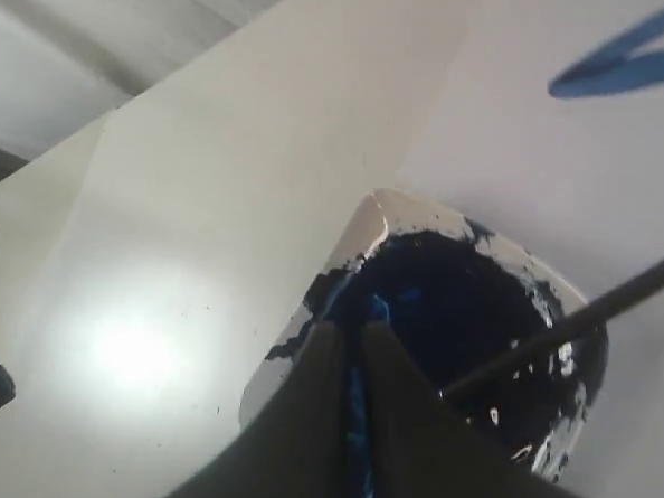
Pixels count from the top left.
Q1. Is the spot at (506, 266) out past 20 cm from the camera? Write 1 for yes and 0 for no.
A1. 1

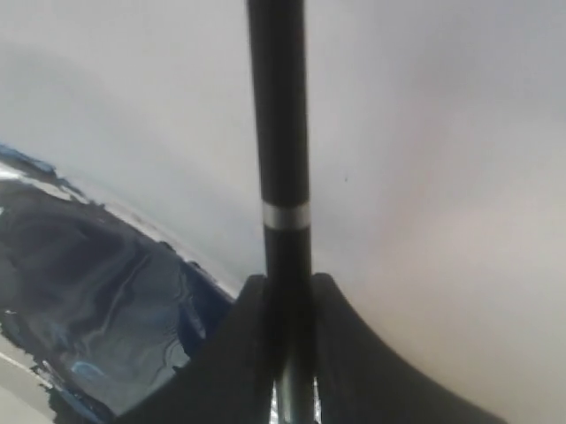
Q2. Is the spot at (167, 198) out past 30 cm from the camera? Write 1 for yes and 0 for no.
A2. 0

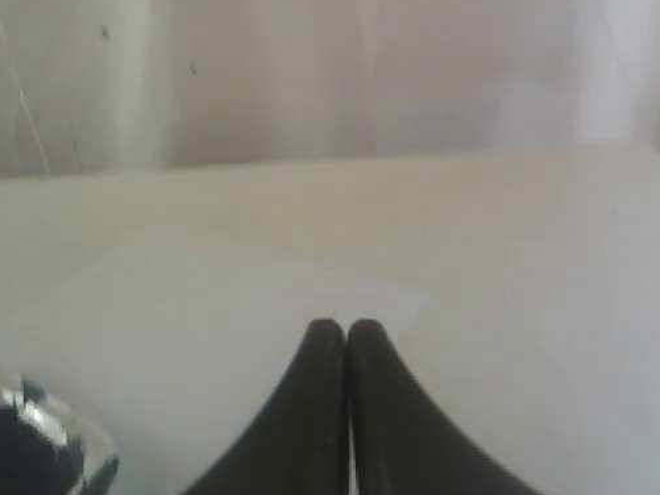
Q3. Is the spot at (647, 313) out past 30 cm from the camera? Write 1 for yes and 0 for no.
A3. 1

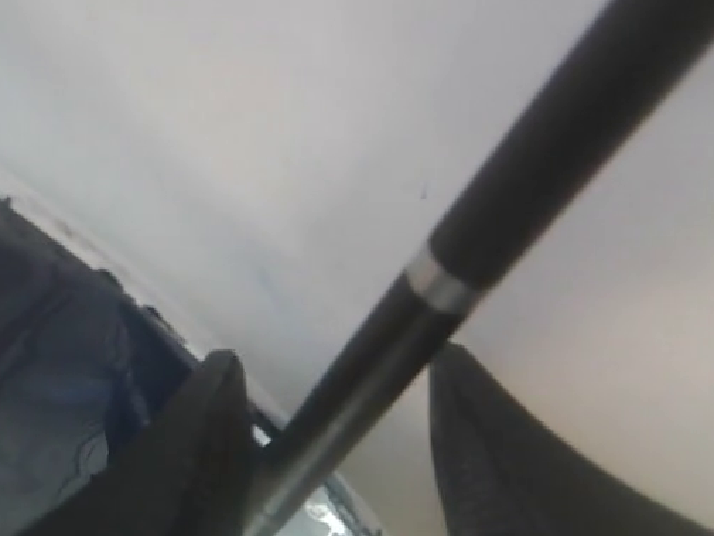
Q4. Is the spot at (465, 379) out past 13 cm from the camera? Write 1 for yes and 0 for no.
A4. 0

